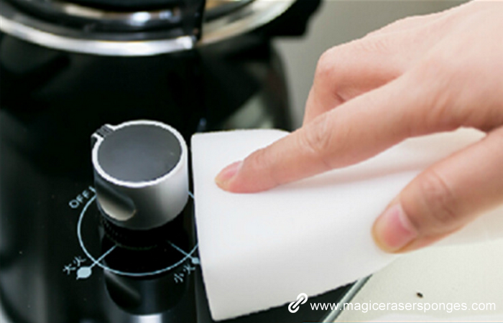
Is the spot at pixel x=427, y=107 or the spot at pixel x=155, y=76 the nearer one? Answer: The spot at pixel x=427, y=107.
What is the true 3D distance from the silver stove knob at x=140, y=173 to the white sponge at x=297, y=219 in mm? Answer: About 63 mm.
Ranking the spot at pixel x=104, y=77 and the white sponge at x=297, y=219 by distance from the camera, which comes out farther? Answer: The spot at pixel x=104, y=77.
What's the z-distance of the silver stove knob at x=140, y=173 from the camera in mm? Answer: About 320 mm.
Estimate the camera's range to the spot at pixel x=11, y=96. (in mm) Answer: About 405 mm.
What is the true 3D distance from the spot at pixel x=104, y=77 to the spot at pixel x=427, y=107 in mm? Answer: About 180 mm.
